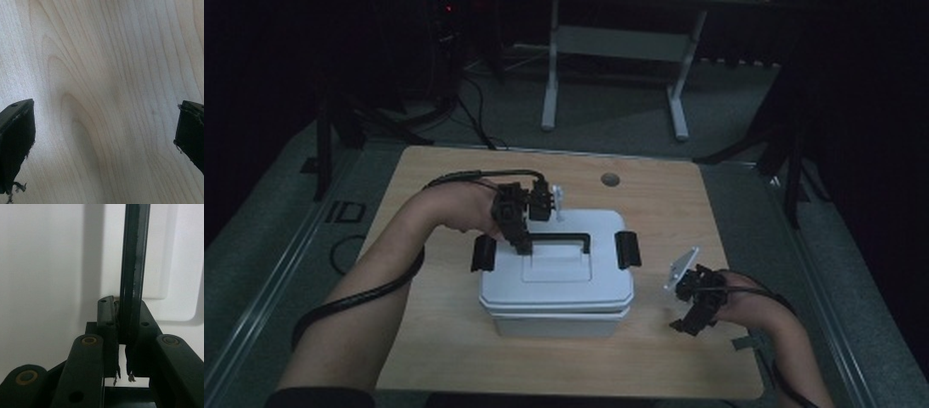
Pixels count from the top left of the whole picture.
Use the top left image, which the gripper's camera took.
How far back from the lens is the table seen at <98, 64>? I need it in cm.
14.1cm
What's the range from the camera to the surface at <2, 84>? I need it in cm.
13.2cm
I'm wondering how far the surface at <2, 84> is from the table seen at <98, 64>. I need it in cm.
7.4cm
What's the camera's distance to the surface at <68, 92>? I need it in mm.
140mm
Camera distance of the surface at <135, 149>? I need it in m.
0.153m
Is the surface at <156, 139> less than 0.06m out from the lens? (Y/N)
N
